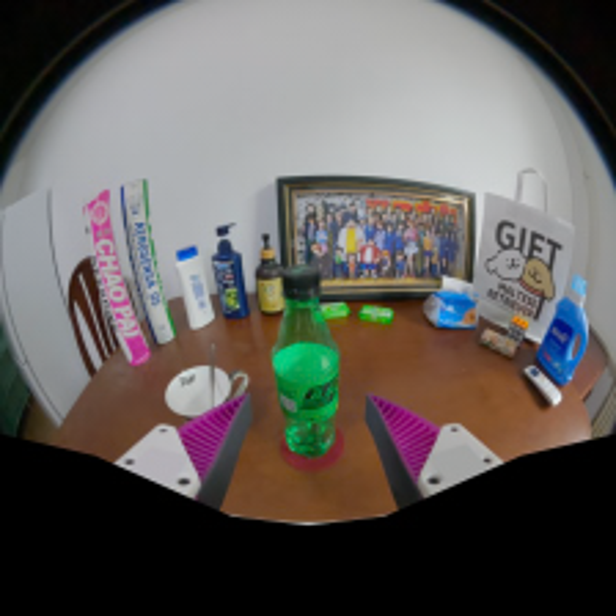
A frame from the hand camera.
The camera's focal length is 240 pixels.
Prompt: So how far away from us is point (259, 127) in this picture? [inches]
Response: I'd estimate 21.3 in.

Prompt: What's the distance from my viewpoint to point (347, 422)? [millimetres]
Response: It's roughly 332 mm from the lens.

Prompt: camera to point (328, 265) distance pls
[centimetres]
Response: About 66.2 cm from the camera.

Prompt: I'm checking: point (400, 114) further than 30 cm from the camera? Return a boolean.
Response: True

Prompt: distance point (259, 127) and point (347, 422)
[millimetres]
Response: Roughly 751 mm.

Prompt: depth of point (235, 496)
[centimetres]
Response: Around 22.0 cm.

